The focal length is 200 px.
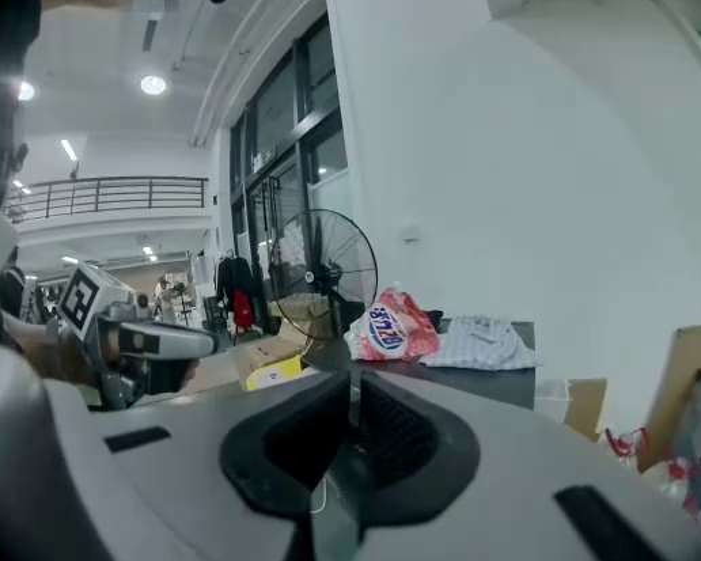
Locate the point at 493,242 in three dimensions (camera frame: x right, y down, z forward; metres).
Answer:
(0.661, -0.173, 0.817)

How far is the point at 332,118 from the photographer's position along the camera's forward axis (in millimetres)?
1687

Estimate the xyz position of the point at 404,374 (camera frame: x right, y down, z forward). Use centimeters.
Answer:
(12.4, 22.0, 44.8)

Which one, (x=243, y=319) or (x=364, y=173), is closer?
(x=364, y=173)

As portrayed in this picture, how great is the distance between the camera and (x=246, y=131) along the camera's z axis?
9.929 feet

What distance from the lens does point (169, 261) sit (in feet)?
12.206

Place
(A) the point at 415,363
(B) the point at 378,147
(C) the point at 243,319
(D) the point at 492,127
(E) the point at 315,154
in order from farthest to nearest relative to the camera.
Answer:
(C) the point at 243,319, (E) the point at 315,154, (B) the point at 378,147, (D) the point at 492,127, (A) the point at 415,363

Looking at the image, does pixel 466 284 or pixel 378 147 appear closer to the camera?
pixel 466 284

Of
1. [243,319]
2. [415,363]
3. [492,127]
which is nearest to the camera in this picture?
[415,363]

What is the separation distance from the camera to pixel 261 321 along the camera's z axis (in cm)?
341.7

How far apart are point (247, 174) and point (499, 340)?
405.8 centimetres

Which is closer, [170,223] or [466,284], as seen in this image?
[466,284]

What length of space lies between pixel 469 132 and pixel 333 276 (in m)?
1.066

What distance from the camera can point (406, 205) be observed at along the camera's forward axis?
3.570 ft

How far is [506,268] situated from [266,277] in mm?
3112

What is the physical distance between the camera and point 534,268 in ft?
2.324

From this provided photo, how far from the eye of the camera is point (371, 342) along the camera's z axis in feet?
1.741

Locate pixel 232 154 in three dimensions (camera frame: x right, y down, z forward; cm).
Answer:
(-251.5, -265.8, 359.7)

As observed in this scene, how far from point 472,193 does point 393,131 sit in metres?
0.612

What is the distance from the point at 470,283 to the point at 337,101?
6.405 ft

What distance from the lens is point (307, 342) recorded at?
1.588 metres

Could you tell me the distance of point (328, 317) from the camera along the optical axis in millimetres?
1718

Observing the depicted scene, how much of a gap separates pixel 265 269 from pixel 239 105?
11.046ft
